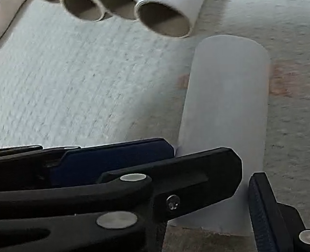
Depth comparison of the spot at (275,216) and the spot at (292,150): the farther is the spot at (292,150).
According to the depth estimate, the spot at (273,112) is 14.9cm from the camera.
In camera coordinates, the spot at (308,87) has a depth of 14.6cm.
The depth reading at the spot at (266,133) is 14.7cm.
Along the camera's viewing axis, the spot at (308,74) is 14.8cm out.
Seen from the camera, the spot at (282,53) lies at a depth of 16.0cm.
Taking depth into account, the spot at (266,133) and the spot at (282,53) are 5.2cm apart.
